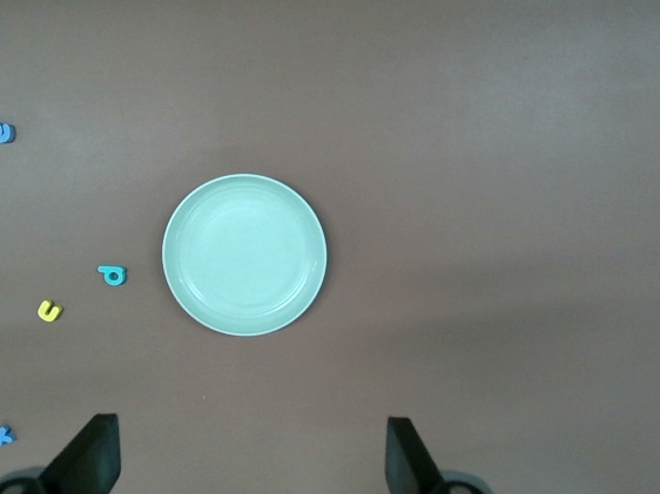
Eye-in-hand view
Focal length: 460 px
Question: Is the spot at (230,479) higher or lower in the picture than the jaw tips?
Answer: lower

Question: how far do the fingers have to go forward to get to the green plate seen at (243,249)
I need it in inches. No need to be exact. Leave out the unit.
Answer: 16

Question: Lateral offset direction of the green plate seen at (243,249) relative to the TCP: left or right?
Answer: left

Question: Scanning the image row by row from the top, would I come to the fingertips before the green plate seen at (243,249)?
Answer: no

